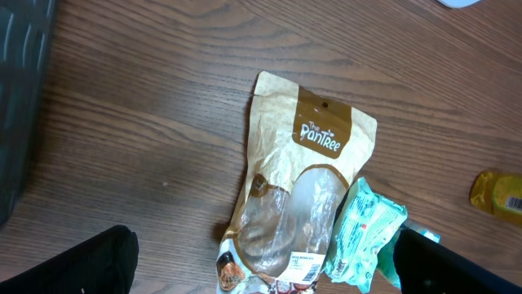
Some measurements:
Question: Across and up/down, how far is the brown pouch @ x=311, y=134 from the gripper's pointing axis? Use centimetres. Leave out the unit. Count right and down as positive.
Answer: [4.9, 3.2]

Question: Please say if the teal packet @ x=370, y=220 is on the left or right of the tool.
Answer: right

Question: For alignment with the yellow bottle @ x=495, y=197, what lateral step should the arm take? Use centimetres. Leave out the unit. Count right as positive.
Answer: 31.6

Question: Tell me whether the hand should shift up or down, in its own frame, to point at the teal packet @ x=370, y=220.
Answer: down

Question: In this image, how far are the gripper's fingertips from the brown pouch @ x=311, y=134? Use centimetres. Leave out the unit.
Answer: 18.0

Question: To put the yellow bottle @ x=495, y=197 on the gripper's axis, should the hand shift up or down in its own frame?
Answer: down

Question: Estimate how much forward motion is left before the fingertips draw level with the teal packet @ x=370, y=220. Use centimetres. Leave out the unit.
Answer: 16.0

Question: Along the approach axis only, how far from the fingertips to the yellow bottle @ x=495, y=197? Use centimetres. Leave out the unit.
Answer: 21.9

